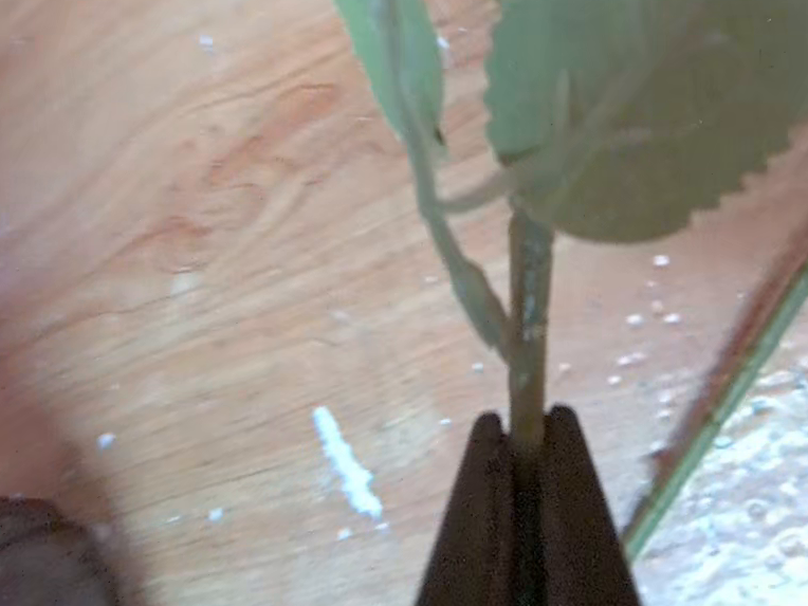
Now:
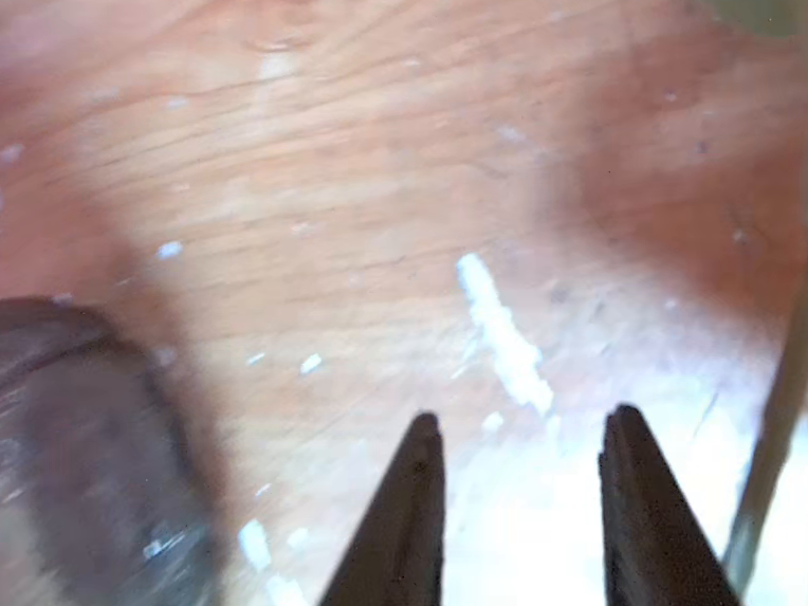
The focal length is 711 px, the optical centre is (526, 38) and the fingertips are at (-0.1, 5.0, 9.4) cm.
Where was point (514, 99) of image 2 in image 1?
[341, 290]
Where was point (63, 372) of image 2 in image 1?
[13, 559]
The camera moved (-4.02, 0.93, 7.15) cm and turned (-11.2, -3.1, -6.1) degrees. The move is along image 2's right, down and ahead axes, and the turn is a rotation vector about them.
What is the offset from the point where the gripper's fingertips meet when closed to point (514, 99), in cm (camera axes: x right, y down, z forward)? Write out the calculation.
In image 1: (341, 290)
Lens distortion: small
With the camera's turn undone = (341, 290) rotated by (11.2, 3.1, 6.1) degrees = (372, 122)
Parallax in x = 372 - 514 = -142 px
Pixels from centre = 372 - 526 = -154 px
Depth = (focal length * move right - pixels from centre * move ahead) / parallax = (711 * (-4.02) - (-154) * 7.15) / (-142) = (-2858.22 - (-1101.1)) / (-142) = -1757.12 / (-142) = 12.4 cm
Right of the camera = (x - centre x) * depth / focal length = (514 - 526) * 12.4 / 711 = -0.2 cm
Down from the camera = (y - centre y) * depth / focal length = (99 - 38) * 12.4 / 711 = 1.1 cm
From the fingertips = (right, down, depth) - fingertips = (-0.2, 1.1, 12.4) - (-0.1, 5.0, 9.4) = (-0.1, -3.9, 3.0) cm
Would the fingertips close on that exact spot? no
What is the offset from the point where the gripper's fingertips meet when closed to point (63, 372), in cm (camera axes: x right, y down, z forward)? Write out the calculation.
In image 1: (13, 559)
Lens distortion: small, but non-square pixels can throw off triangulation
Depth by eye: about 16.3 cm
Right of the camera: about -10.6 cm
Down from the camera: about 7.2 cm
From the fingertips = (right, down, depth) - fingertips = (-10.6, 7.2, 16.3) - (-0.1, 5.0, 9.4) = (-10.5, 2.2, 6.9) cm
Would the fingertips close on that exact spot? no
